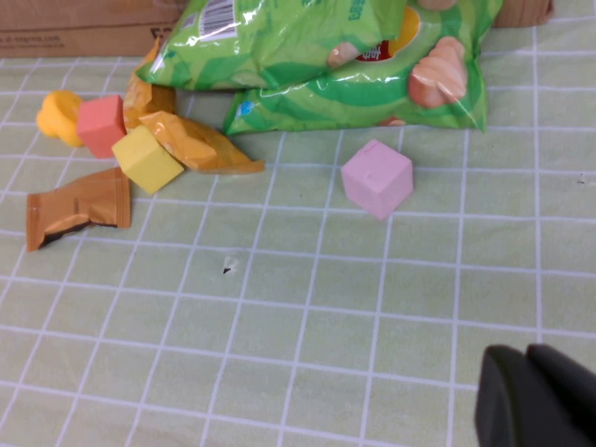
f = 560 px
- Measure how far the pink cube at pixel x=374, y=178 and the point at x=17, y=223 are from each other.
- 30 cm
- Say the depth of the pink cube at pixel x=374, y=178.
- 38 cm
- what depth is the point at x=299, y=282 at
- 39 cm
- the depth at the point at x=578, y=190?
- 38 cm
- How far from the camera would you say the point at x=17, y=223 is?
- 47 cm
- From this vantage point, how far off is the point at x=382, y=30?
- 34 cm
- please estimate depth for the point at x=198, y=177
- 46 cm
